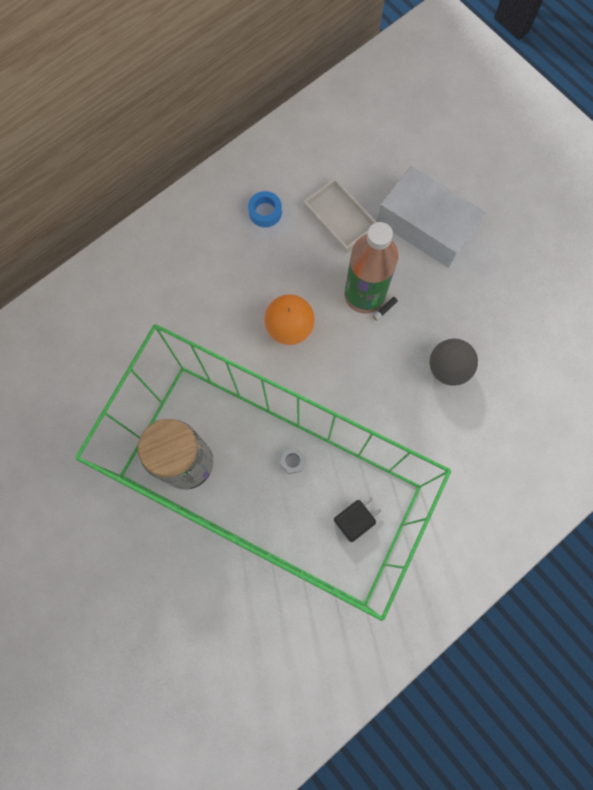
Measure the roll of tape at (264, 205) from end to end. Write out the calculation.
Real size ≈ 5.6 cm
Edges: (264, 191), (264, 227)
Apparent size = 227 - 191 = 36 px
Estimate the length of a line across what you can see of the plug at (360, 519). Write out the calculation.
Real size ≈ 4.1 cm
Edges: (349, 505), (368, 529)
Apparent size = √((368 - 349)² + (529 - 505)²) = 31 px
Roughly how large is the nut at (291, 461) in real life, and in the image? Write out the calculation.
Real size ≈ 3.6 cm
Edges: (288, 473), (296, 448)
Apparent size = √((296 - 288)² + (473 - 448)²) = 26 px
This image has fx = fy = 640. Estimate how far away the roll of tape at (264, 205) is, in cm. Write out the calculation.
Distance from the camera = focal length × real size / apparent size = 640 × 5.6 / 36 = 99.6 cm
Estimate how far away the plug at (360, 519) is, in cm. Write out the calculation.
Distance from the camera = focal length × real size / apparent size = 640 × 4.1 / 31 = 84.6 cm
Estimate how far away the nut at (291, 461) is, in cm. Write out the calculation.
Distance from the camera = focal length × real size / apparent size = 640 × 3.6 / 26 = 88.6 cm
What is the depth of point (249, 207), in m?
0.975
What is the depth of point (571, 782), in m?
1.455
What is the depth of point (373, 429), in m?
0.912
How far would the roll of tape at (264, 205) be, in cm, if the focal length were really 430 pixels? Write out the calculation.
Distance from the camera = focal length × real size / apparent size = 430 × 5.6 / 36 = 66.9 cm
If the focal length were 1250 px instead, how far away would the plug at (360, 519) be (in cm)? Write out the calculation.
Distance from the camera = focal length × real size / apparent size = 1250 × 4.1 / 31 = 165.3 cm
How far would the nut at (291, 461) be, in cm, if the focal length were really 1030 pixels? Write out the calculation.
Distance from the camera = focal length × real size / apparent size = 1030 × 3.6 / 26 = 142.6 cm
